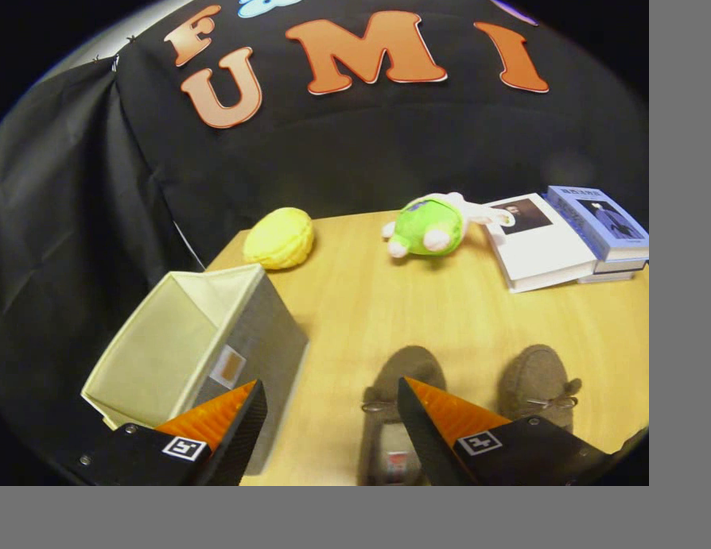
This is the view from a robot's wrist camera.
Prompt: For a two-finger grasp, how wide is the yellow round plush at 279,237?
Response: Approx. 15.0 cm

